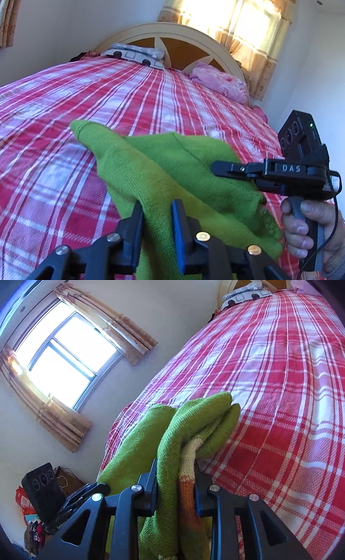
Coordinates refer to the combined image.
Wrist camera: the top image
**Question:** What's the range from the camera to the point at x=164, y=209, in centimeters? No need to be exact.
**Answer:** Roughly 11 centimeters from the viewpoint.

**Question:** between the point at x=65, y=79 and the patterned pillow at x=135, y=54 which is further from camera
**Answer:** It's the patterned pillow at x=135, y=54.

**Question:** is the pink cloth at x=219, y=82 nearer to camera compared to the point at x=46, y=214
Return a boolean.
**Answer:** False

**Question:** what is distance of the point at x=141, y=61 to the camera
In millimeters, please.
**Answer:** Maybe 1385 millimeters.

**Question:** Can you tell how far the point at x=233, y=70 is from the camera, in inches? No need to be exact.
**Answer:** Roughly 68 inches.

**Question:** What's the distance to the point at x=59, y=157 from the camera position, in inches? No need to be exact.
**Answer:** Roughly 8 inches.

